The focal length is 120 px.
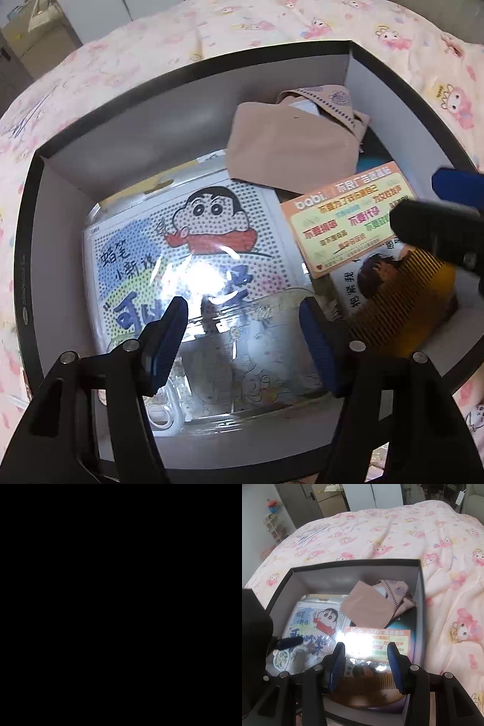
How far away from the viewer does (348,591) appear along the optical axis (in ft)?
0.905

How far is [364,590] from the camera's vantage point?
219 millimetres

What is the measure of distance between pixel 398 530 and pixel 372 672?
54.3 centimetres

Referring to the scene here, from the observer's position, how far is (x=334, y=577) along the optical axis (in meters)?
0.251

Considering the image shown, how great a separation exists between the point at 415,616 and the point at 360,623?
96 mm

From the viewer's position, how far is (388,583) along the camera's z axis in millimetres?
209

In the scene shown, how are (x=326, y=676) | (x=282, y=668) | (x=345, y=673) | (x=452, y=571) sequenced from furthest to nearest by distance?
1. (x=452, y=571)
2. (x=282, y=668)
3. (x=345, y=673)
4. (x=326, y=676)

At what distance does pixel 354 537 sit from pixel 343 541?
0.050 m

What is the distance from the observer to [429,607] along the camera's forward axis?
0.736 ft

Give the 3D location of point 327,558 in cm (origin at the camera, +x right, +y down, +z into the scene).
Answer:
(-13.8, -18.0, 42.0)

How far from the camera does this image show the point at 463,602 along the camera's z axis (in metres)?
0.193

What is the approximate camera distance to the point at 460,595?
206 millimetres

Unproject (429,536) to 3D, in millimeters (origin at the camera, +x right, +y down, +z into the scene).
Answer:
(266, -283, 374)

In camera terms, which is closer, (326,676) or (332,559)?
(326,676)

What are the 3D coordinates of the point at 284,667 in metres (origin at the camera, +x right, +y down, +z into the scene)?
(-0.169, 0.128, 0.189)

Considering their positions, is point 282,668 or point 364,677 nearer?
point 364,677

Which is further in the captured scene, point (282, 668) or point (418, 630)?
point (282, 668)

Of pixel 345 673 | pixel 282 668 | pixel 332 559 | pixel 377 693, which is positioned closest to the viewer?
pixel 377 693

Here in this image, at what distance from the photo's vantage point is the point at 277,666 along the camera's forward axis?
19.2 cm

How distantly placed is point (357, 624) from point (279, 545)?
1256mm

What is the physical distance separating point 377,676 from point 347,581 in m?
0.190

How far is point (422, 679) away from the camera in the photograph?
5.7 cm

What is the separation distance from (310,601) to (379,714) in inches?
10.77
